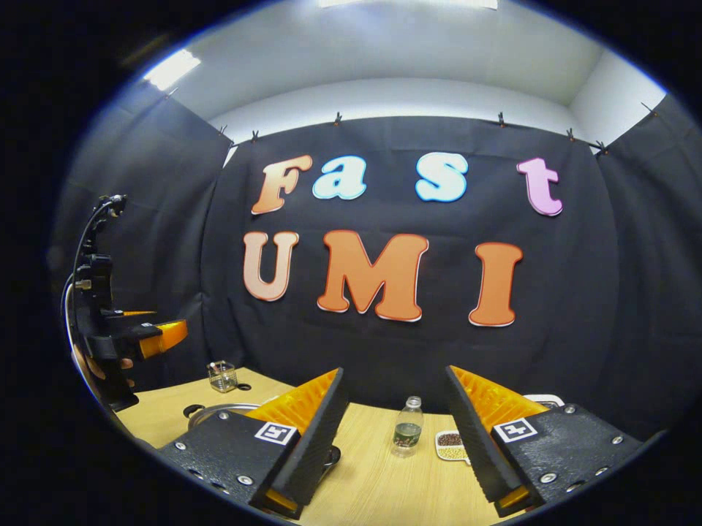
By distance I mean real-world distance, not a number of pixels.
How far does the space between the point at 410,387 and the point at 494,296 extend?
1.353 ft

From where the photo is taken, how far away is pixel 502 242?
1.887 ft

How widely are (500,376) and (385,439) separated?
410 millimetres

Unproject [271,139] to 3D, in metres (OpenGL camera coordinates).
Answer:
(-0.406, 0.654, -0.920)

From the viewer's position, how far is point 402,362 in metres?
0.630

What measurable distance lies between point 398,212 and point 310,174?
0.379 m

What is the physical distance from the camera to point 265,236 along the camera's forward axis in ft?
2.682

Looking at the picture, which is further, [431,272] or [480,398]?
[431,272]

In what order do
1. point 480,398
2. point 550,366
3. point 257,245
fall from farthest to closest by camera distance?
point 257,245 > point 550,366 > point 480,398

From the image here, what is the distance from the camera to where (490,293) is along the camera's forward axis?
56.8 centimetres

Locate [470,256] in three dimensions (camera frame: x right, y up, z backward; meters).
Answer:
(0.338, 0.022, -0.601)

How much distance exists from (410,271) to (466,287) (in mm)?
172

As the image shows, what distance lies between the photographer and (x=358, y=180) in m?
0.743

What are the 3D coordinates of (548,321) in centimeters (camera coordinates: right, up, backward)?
(59.4, -20.7, -50.0)

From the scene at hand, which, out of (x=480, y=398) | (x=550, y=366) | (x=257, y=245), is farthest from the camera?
(x=257, y=245)

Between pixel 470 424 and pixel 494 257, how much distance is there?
0.634 meters

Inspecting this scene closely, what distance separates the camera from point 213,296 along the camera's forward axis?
849mm

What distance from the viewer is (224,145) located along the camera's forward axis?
0.981 meters

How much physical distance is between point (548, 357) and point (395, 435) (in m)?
0.560

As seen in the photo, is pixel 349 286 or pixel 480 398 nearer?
pixel 480 398

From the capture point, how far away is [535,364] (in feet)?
1.626

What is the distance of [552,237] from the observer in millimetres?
523

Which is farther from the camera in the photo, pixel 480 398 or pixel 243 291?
pixel 243 291
